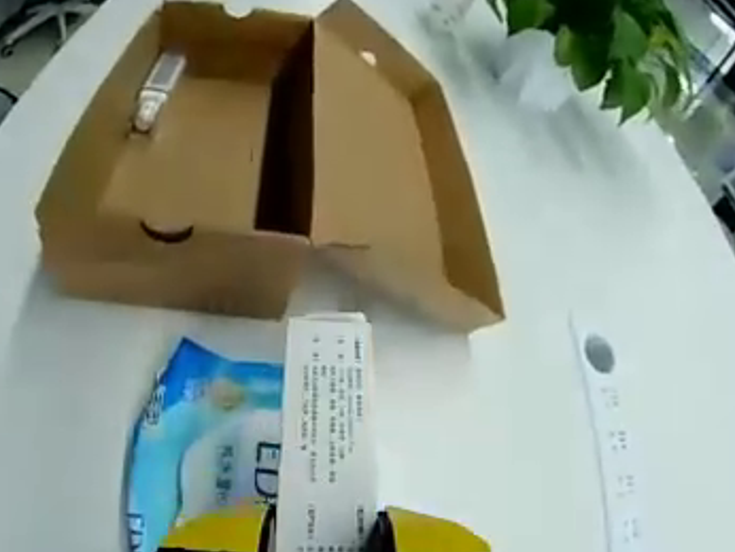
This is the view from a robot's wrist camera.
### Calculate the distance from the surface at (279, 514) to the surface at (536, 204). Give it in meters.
0.464 metres

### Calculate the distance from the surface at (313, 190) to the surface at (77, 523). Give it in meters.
0.238 metres

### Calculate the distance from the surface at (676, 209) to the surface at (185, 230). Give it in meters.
0.813 metres

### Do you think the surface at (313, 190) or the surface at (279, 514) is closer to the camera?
The surface at (279, 514)

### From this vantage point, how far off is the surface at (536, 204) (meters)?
0.488 metres

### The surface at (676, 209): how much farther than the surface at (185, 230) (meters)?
0.464 metres

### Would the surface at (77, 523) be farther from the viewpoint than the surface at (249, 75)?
No

